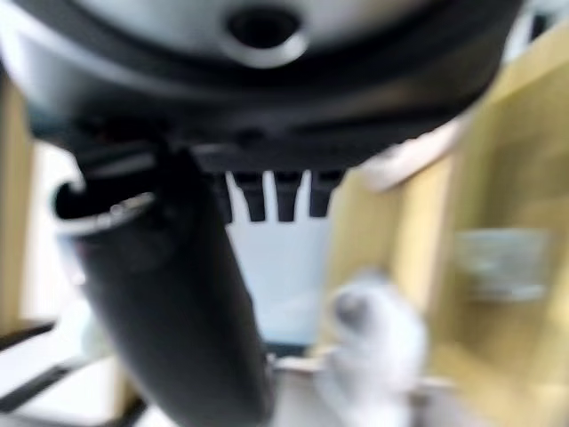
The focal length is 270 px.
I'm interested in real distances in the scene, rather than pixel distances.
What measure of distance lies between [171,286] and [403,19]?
7.0cm

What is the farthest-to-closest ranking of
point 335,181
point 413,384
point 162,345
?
point 413,384
point 335,181
point 162,345

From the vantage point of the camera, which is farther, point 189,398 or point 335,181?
point 335,181

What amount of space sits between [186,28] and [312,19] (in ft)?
0.065

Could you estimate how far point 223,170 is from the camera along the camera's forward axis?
0.078 m

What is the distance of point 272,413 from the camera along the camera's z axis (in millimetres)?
104

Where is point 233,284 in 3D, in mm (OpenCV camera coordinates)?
(-14, 17, 76)

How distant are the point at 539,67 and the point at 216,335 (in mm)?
523

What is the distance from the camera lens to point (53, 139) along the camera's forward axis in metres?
0.052

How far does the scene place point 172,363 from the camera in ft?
0.243

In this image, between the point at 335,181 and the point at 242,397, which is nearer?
the point at 242,397

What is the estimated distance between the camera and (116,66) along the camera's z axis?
0.043m

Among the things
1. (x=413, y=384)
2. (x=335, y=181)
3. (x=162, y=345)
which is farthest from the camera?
(x=413, y=384)

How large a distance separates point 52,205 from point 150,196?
0.066 feet

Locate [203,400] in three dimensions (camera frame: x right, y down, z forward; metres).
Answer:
(-0.024, 0.055, 0.083)

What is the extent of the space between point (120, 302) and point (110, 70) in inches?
1.95

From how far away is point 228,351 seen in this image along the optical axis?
78 millimetres

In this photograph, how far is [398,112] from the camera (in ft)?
0.175

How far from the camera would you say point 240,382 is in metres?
0.085

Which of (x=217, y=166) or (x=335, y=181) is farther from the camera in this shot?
(x=335, y=181)

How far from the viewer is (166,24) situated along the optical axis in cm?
4.0

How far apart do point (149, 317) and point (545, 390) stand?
0.464 m

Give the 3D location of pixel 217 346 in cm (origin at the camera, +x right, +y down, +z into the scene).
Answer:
(-1.8, 3.5, 7.6)
